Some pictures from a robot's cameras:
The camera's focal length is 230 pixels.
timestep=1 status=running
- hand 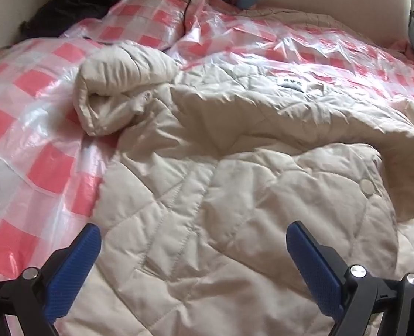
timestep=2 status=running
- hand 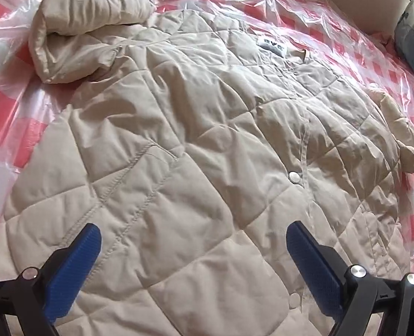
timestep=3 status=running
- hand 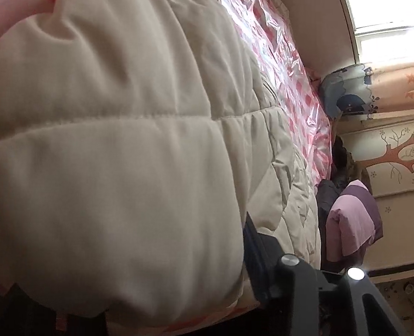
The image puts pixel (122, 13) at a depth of 5.8 centimetres.
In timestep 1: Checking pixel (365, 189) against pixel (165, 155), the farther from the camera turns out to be pixel (165, 155).
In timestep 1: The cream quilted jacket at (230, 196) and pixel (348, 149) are 12.7 centimetres apart.
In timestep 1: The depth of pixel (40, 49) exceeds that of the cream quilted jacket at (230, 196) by 7.6 centimetres.
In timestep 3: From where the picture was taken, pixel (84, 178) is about 4.8 centimetres away.
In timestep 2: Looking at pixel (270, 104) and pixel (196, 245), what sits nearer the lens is pixel (196, 245).
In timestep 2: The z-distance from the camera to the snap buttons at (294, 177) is 21.9 centimetres.
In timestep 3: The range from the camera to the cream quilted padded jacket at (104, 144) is 5.2 centimetres.
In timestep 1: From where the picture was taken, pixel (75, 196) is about 22.0 centimetres away.
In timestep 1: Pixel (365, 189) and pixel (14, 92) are 41.9 centimetres apart.
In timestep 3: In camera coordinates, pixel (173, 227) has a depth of 6.6 centimetres.
